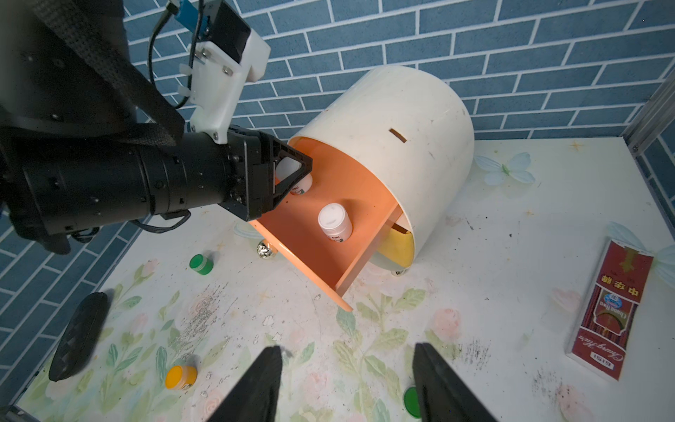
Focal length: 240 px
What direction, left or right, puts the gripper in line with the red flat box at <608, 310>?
From what I can see, right.
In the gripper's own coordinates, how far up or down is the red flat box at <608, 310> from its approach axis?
The gripper should go 16.7 centimeters down.
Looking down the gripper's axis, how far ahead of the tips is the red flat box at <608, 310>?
That'd be 18.4 centimeters.
